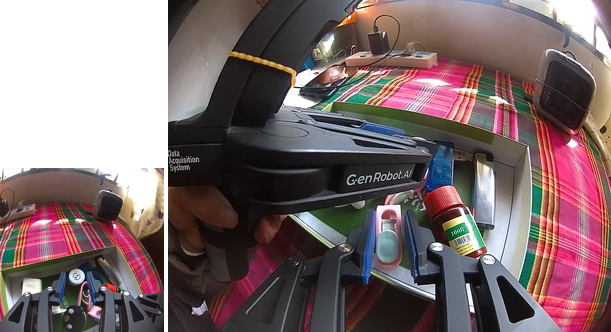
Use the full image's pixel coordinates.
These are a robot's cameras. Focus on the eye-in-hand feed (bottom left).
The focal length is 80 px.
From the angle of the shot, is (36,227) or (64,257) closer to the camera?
(64,257)

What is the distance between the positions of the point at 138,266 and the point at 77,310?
0.228 metres

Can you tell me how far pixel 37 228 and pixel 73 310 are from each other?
0.224 meters

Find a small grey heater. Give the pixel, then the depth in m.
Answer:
(108, 205), 0.257 m

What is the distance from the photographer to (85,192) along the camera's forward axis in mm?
366

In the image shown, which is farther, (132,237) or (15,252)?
(132,237)

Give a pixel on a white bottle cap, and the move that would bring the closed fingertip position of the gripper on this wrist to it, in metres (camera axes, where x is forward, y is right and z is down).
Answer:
(76, 277), offset (-0.008, 0.002, 0.003)

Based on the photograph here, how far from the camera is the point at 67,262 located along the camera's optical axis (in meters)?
0.136

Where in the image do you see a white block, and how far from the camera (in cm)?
(31,285), 9.0 cm

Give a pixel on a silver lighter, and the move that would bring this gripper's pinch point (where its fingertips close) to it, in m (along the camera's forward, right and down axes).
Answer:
(108,270), offset (0.026, 0.068, 0.001)

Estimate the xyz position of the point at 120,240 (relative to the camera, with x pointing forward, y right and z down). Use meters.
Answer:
(0.262, 0.142, -0.038)

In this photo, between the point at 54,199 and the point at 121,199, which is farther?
the point at 54,199

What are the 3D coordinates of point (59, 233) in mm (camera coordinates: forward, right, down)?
(205, -63, -47)

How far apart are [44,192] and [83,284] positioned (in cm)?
45.3

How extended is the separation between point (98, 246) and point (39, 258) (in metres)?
0.152

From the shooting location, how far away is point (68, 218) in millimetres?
263

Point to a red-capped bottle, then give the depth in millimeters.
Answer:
(111, 287), 113 millimeters

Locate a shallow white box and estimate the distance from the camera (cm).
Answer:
(53,265), 12.3 cm

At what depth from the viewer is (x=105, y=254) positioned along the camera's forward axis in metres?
0.182

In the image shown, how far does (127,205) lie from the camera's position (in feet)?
1.419

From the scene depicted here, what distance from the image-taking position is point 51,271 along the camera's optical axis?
0.131m

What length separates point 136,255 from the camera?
23.8 cm

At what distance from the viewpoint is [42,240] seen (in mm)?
176
